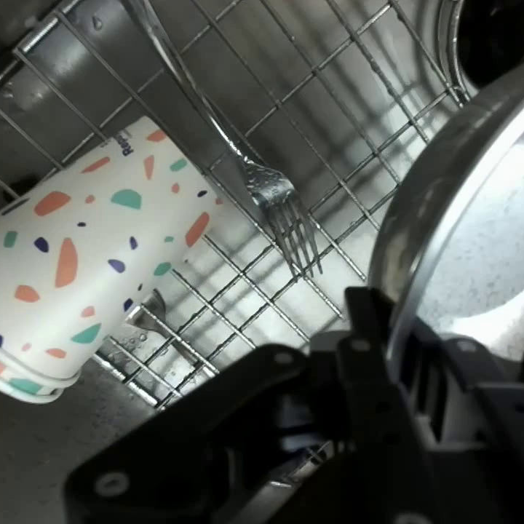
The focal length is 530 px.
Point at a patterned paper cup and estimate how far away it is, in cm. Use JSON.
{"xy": [74, 255], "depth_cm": 21.7}
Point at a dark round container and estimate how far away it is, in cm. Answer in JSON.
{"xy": [496, 36], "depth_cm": 28.0}
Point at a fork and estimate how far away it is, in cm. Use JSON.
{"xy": [271, 185], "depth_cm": 30.2}
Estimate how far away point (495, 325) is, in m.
0.22
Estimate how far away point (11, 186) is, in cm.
28.9
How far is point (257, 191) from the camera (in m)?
0.30
